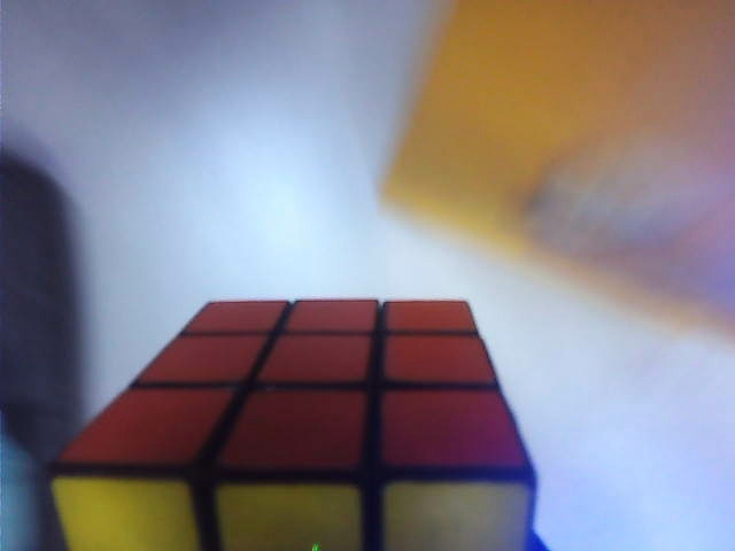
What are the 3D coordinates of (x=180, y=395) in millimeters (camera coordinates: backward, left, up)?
(-77, 29, -17)

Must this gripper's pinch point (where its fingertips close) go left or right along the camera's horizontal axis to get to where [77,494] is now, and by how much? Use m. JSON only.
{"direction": "left", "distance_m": 0.026}

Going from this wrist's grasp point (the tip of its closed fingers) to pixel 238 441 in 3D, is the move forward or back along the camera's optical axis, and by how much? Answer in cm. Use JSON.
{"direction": "back", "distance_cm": 3.0}

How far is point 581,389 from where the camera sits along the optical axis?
0.794ft

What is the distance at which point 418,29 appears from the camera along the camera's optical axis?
8.92 inches

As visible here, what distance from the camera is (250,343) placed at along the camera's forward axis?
3.66 inches

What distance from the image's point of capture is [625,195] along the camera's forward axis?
9.25 inches

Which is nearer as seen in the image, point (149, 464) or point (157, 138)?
point (149, 464)

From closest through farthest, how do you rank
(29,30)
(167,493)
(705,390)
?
(167,493)
(29,30)
(705,390)

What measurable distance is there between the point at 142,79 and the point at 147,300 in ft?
0.32

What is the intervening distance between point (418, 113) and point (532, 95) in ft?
0.17

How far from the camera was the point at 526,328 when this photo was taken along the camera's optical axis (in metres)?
0.24

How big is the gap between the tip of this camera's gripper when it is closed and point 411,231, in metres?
0.15

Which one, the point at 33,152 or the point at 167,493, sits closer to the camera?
the point at 167,493

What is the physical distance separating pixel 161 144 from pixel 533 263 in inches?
6.82

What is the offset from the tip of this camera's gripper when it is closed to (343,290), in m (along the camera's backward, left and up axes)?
(-0.142, 0.006, 0.032)

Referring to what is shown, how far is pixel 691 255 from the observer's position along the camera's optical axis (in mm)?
238

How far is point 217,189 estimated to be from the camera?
231mm

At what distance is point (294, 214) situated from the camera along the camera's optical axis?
0.23 metres

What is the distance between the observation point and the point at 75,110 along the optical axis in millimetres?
226

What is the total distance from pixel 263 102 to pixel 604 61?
0.15 metres

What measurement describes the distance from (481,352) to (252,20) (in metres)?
0.20

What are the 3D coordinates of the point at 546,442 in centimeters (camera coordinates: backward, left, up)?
(-24.4, -7.9, -7.7)

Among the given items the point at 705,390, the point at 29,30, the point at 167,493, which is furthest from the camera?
the point at 705,390

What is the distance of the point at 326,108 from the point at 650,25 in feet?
0.48

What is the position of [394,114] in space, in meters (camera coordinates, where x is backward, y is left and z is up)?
(-0.230, -0.008, 0.072)
